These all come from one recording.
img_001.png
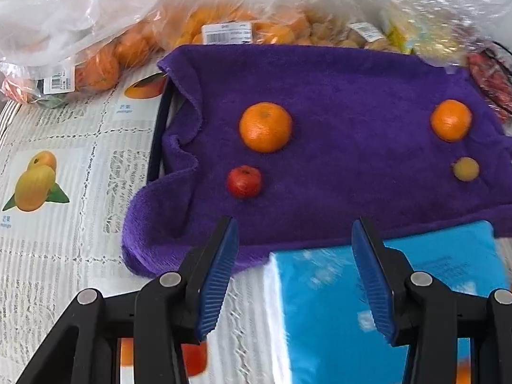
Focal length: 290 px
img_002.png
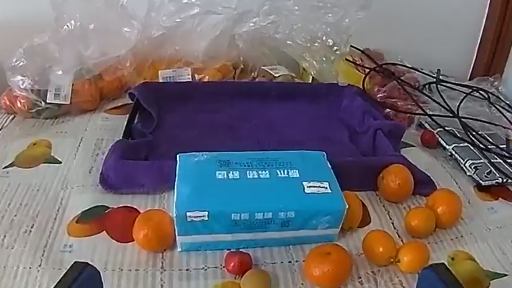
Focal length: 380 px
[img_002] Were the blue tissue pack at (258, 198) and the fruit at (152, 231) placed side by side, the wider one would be the blue tissue pack.
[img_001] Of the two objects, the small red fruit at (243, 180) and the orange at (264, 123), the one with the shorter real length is the small red fruit.
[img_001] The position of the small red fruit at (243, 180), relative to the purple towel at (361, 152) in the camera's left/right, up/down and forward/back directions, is 9.6 centimetres left, 1.9 centimetres down and 5.5 centimetres back.
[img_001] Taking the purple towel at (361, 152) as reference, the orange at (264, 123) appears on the left side in the photo.
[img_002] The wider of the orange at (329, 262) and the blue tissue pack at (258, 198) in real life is the blue tissue pack.
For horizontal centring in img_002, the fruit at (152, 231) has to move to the right.
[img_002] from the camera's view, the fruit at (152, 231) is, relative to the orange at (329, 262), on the left.
